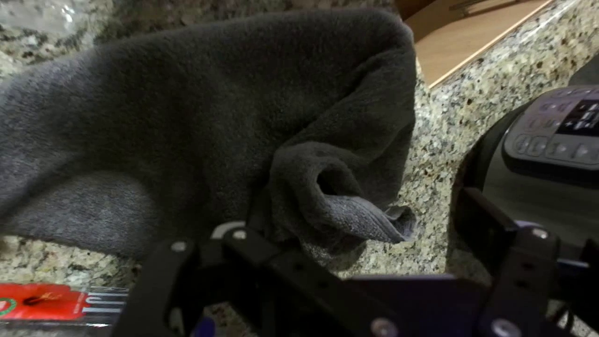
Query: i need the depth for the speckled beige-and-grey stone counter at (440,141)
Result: about 414mm
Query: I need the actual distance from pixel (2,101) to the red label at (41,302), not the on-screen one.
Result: about 153mm
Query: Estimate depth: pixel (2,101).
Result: about 232mm
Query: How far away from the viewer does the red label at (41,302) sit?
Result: about 266mm
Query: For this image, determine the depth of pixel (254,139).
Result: about 291mm
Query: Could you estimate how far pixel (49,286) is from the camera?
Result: about 275mm
